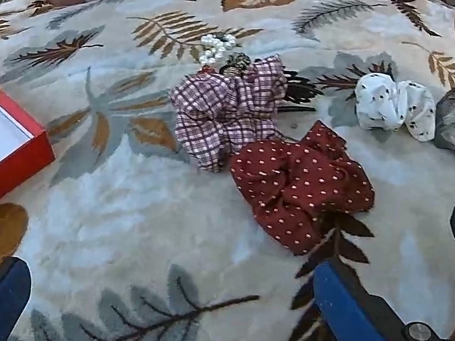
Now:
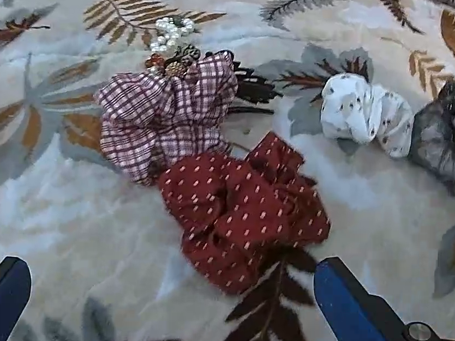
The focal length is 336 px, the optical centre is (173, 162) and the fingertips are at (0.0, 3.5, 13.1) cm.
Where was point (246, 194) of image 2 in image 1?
[305, 167]
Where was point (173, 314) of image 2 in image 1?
[250, 274]
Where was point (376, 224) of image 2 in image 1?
[412, 197]
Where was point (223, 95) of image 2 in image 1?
[275, 92]
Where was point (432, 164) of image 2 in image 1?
out of view
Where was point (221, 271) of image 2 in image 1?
[290, 231]
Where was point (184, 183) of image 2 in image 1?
[251, 162]
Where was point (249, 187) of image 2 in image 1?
[307, 160]
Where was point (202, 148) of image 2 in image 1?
[261, 137]
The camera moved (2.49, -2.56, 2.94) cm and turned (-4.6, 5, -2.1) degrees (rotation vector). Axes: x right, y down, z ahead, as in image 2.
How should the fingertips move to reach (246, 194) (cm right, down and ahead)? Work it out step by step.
In image 1: (305, 167)
Lens distortion: small
Corrected for the turn = (305, 167) rotated by (4.6, -5, 2.1) degrees = (273, 144)
Parallax in y = 144 - 194 = -50 px
Pixels from centre = 144 - 162 = -18 px
Depth = (focal length * move down - pixels from centre * move ahead) / parallax = (336 * (-2.56) - (-18) * 2.94) / (-50) = (-860.16 - (-52.92)) / (-50) = -807.24 / (-50) = 16.1 cm
Right of the camera = (x - centre x) * depth / focal length = (246 - 173) * 16.1 / 336 = 3.5 cm
Down from the camera = (y - centre y) * depth / focal length = (194 - 162) * 16.1 / 336 = 1.5 cm
Offset = (right, down, depth) - fingertips = (3.5, 1.5, 16.1) - (0.0, 3.5, 13.1) = (3.5, -2.0, 3.0) cm
Between the fingers? no
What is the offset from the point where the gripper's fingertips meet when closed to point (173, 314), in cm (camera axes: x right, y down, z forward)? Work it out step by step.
In image 1: (250, 274)
Lens distortion: large, but it mostly cancels out here
Corrected for the turn = (250, 274) rotated by (4.6, -5, 2.1) degrees = (215, 245)
Parallax in y = 245 - 314 = -69 px
Pixels from centre = 245 - 162 = 83 px
Depth = (focal length * move down - pixels from centre * move ahead) / parallax = (336 * (-2.56) - 83 * 2.94) / (-69) = (-860.16 - 244.02) / (-69) = -1104.18 / (-69) = 16.0 cm
Right of the camera: about 0.0 cm
Down from the camera: about 7.7 cm
Offset = (right, down, depth) - fingertips = (0.0, 7.7, 16.0) - (0.0, 3.5, 13.1) = (0.0, 4.2, 2.9) cm
Between the fingers? no
